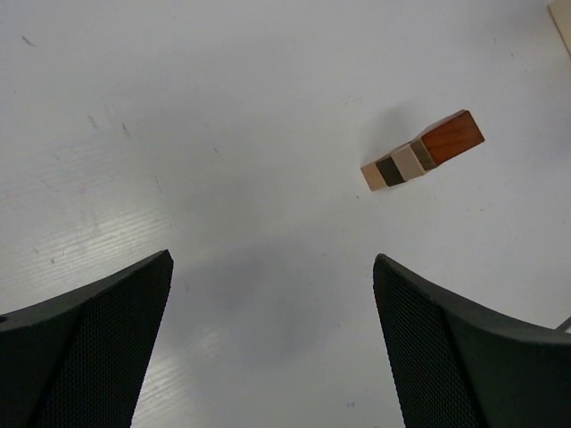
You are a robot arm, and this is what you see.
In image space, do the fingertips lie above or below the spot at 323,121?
Below
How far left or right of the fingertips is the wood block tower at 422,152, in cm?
12.6 centimetres to the right
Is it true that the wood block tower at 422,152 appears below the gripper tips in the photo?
No
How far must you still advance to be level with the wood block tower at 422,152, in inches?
Around 6.3 inches
